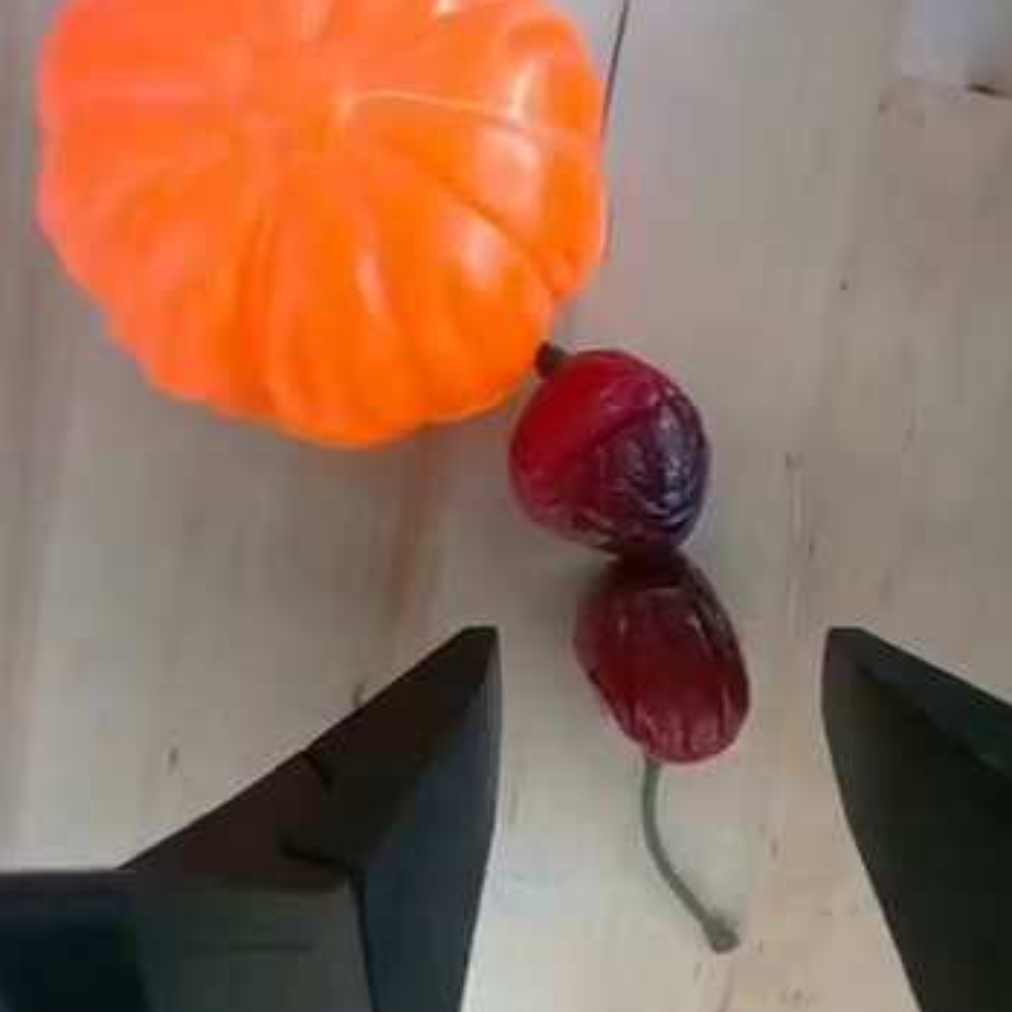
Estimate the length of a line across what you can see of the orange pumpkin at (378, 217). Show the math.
Actual size ≈ 4.9 cm
Opposite edges: (39, 217), (601, 217)
Size in pixels = 601 − 39 = 562 px
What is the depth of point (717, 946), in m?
0.123
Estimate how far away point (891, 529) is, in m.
0.121
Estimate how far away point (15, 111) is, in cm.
10.2
